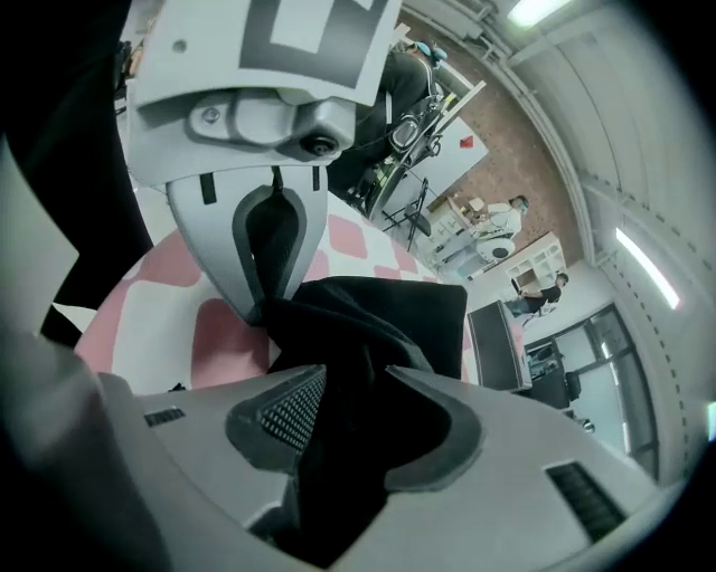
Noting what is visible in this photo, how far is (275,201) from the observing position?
3.68 inches

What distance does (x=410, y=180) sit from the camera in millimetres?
1799

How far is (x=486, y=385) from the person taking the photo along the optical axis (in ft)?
0.90

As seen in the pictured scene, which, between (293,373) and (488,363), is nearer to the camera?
(293,373)

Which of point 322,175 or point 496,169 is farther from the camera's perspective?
point 496,169

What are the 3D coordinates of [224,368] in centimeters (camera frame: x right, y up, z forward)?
(-10.7, -6.8, 10.9)

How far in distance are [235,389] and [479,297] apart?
11.739ft

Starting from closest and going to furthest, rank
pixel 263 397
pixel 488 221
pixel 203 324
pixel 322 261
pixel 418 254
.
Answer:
pixel 263 397 < pixel 203 324 < pixel 322 261 < pixel 488 221 < pixel 418 254

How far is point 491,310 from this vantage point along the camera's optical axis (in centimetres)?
34.3

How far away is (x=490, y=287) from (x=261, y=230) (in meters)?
3.58

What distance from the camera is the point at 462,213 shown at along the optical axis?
228.1cm

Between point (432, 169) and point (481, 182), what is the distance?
1037mm

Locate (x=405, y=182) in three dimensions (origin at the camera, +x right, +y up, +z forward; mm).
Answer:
(599, 1242, 1832)

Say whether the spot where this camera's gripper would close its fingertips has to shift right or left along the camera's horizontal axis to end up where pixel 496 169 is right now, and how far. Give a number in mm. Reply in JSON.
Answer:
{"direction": "right", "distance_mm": 2019}

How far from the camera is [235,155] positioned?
52 mm

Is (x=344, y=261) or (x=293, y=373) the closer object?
(x=293, y=373)

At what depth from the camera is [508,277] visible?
240.7cm

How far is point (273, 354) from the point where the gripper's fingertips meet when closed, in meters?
0.07

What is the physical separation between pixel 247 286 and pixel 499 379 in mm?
440

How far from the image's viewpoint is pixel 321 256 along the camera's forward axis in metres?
0.22

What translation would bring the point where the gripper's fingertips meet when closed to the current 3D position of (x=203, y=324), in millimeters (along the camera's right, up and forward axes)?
(-123, 19, 6)

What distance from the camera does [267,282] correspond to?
11.5 centimetres

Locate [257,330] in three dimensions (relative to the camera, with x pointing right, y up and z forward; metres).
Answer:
(-0.090, -0.042, 0.139)

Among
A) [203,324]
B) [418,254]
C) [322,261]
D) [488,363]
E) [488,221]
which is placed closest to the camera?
[203,324]

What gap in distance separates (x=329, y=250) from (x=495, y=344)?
397 millimetres

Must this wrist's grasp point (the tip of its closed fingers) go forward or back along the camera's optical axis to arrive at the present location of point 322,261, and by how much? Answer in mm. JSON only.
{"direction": "forward", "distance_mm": 112}

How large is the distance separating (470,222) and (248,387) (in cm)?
305.8
